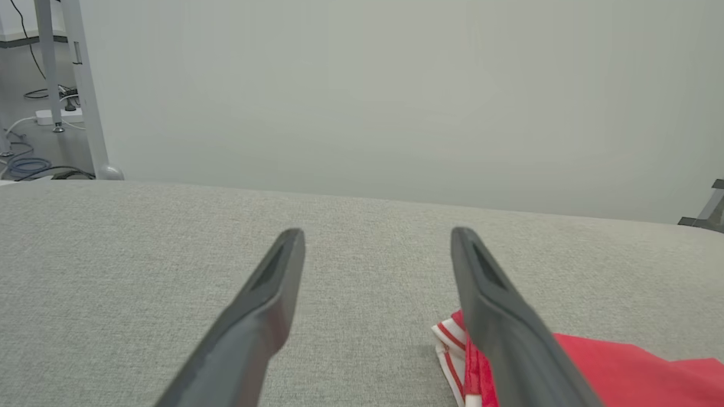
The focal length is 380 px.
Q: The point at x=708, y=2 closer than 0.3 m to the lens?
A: nope
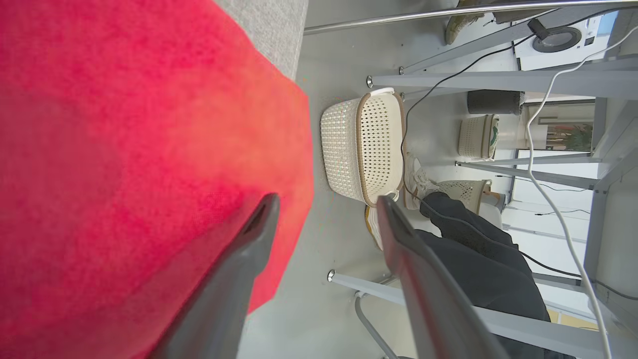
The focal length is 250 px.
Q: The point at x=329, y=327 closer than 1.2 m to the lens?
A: yep
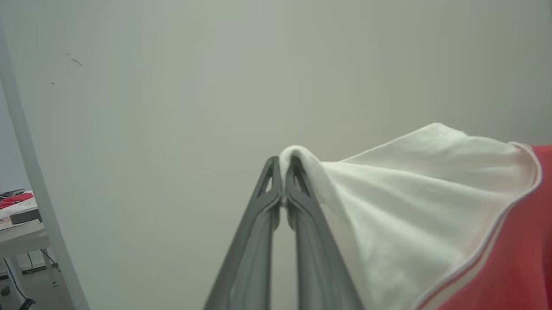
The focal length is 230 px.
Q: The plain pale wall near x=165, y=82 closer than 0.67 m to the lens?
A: yep
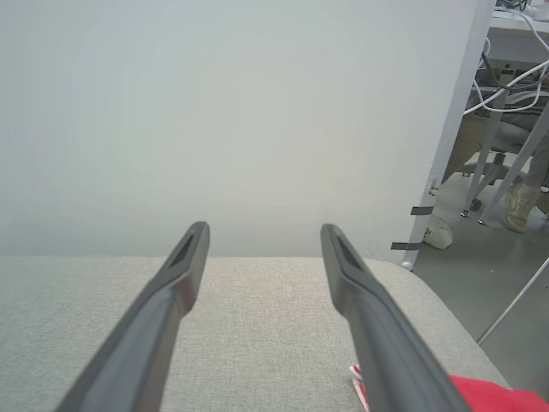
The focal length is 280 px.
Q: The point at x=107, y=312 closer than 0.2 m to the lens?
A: nope
